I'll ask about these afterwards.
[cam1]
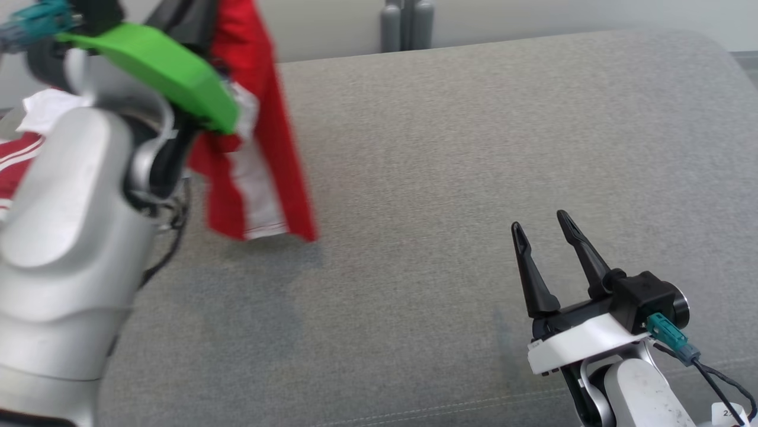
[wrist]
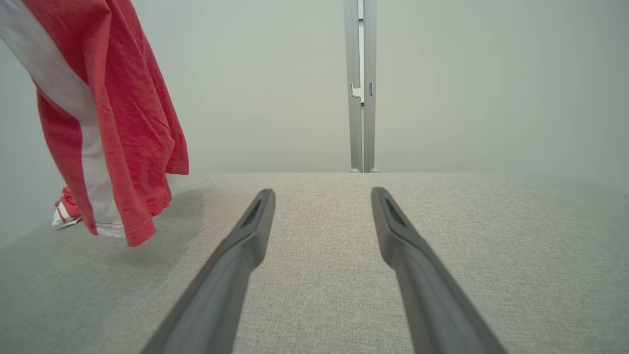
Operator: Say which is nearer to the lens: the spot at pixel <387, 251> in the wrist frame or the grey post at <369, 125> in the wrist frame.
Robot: the spot at pixel <387, 251> in the wrist frame
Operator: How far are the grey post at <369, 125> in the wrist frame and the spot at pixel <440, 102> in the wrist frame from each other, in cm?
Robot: 19.9 centimetres
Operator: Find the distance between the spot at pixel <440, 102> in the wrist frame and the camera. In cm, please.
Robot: 65.9 centimetres
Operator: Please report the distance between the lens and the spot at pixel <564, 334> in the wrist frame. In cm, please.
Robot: 18.3 centimetres
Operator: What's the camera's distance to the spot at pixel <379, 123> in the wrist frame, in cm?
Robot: 72.3 centimetres
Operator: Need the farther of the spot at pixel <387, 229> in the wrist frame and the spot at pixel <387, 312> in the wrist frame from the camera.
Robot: the spot at pixel <387, 312> in the wrist frame
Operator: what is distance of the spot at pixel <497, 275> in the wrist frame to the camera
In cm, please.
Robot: 23.8 centimetres
